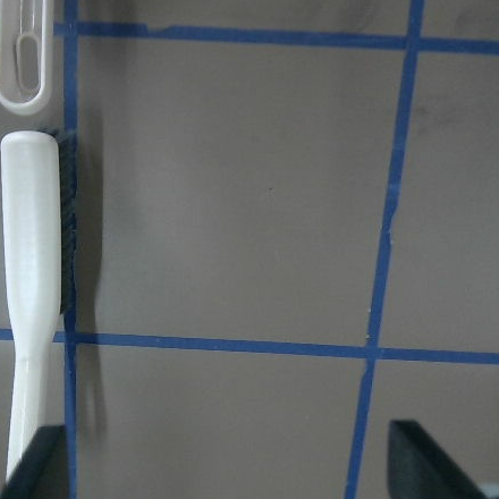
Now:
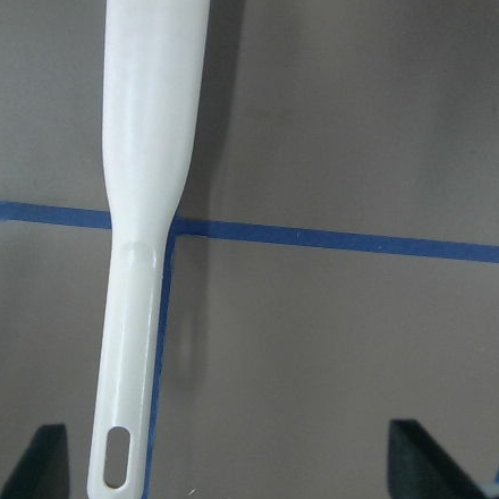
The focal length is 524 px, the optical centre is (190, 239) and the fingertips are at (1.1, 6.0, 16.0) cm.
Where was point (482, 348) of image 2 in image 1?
[306, 418]
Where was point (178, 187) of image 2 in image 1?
[53, 323]
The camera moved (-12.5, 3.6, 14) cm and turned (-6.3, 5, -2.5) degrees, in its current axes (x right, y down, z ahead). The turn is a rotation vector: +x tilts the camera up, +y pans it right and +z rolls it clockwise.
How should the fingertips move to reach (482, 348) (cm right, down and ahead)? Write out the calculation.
In image 1: (306, 418)
Lens distortion: small
Without the rotation = (306, 418) rotated by (6.3, -5, 2.5) degrees = (250, 357)
Shift in x = 250 − 482 = -232 px
Pixels from centre = 250 − 190 = 60 px
Depth = (focal length × move right − pixels from centre × move ahead) ÷ shift = (524 × (-12.5) − 60 × 14) ÷ (-232) = (-6550 − 840) ÷ (-232) = -7390 ÷ (-232) = 31.9 cm
Right of the camera = (x − centre x) × depth ÷ focal length = (482 − 190) × 31.9 ÷ 524 = 17.8 cm
Down from the camera = (y − centre y) × depth ÷ focal length = (348 − 239) × 31.9 ÷ 524 = 6.6 cm
Offset = (right, down, depth) − fingertips = (17.8, 6.6, 31.9) − (1.1, 6.0, 16.0) = (16.7, 0.6, 15.9) cm
Would closing now pinch that exact spot? no
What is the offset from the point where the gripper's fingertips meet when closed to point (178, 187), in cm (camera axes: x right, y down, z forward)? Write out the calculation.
In image 1: (53, 323)
Lens distortion: small
Without the rotation = (53, 323) rotated by (6.3, -5, 2.5) degrees = (2, 259)
Shift in x = 2 − 178 = -176 px
Pixels from centre = 2 − 190 = -188 px
Depth = (focal length × move right − pixels from centre × move ahead) ÷ shift = (524 × (-12.5) − (-188) × 14) ÷ (-176) = (-6550 − (-2632)) ÷ (-176) = -3918 ÷ (-176) = 22.3 cm
Right of the camera = (x − centre x) × depth ÷ focal length = (178 − 190) × 22.3 ÷ 524 = -0.5 cm
Down from the camera = (y − centre y) × depth ÷ focal length = (187 − 239) × 22.3 ÷ 524 = -2.2 cm
Offset = (right, down, depth) − fingertips = (-0.5, -2.2, 22.3) − (1.1, 6.0, 16.0) = (-1.6, -8.2, 6.3) cm
Would closing now pinch that exact spot? no
